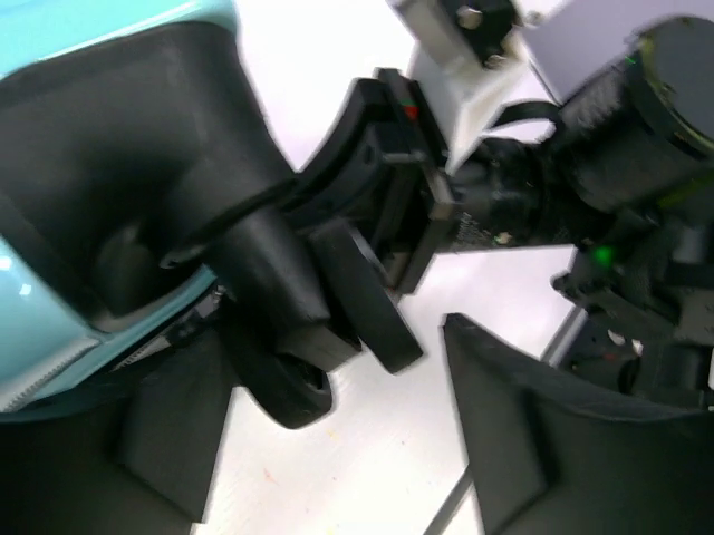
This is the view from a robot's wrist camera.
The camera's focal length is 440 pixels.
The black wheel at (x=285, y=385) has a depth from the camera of 13.2 centimeters.
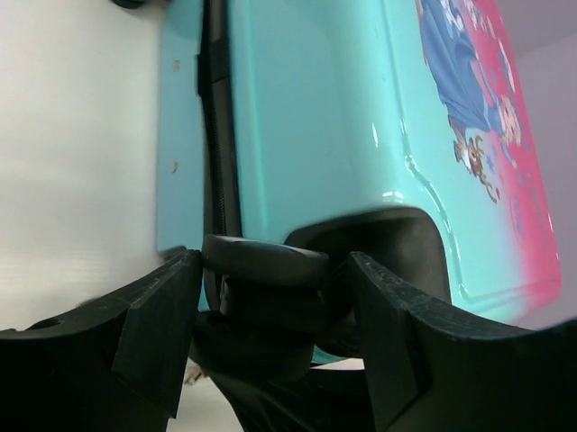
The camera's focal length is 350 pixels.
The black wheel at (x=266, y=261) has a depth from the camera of 14.0 centimeters.
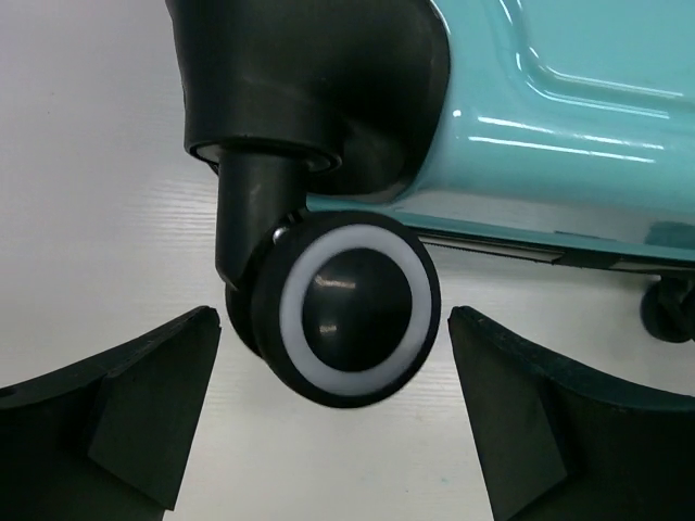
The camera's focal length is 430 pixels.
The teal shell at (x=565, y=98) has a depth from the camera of 13.4 centimeters.
